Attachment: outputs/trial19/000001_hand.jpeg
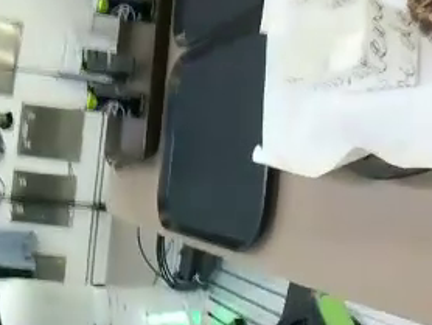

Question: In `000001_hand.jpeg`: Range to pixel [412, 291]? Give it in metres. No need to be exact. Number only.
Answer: 0.38

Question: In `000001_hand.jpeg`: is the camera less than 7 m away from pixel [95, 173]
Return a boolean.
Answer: true

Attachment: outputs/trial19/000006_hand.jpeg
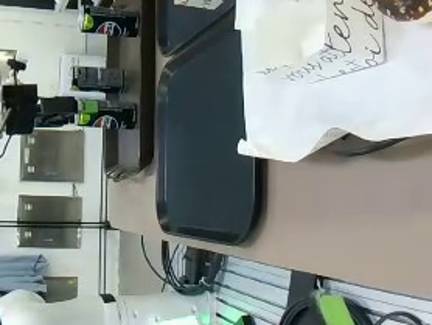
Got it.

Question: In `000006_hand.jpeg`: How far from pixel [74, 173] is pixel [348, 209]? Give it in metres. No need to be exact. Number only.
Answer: 3.05

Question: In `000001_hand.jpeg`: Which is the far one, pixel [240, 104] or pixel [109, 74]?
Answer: pixel [109, 74]

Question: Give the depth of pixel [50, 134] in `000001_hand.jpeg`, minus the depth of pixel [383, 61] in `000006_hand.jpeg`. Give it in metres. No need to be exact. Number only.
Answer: 2.87

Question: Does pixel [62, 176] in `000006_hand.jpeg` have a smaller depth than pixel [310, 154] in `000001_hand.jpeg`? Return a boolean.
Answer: false

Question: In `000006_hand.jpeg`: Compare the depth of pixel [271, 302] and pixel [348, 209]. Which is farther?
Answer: pixel [271, 302]

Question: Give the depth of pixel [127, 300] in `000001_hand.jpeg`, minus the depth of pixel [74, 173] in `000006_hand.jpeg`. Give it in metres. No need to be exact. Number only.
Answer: -2.25

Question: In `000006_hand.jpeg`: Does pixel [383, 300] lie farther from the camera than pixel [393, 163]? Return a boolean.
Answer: true

